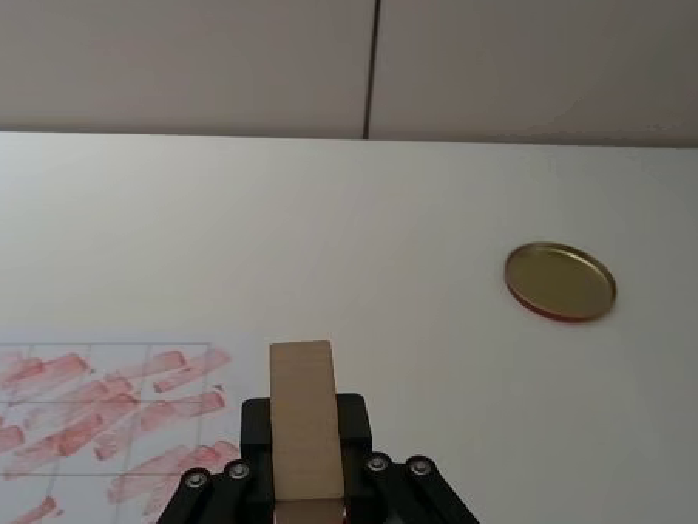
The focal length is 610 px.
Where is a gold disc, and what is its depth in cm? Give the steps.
Location: (561, 282)
Opposite edges: (505, 282), (613, 282)
Size in pixels = 613 - 505 = 108 px
True size: about 6.8 cm
Distance = focal length * true size / size in pixels = 610 * 6.8 / 108 = 38.4 cm
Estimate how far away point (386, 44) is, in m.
0.44
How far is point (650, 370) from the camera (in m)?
0.33
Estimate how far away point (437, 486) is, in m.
0.14
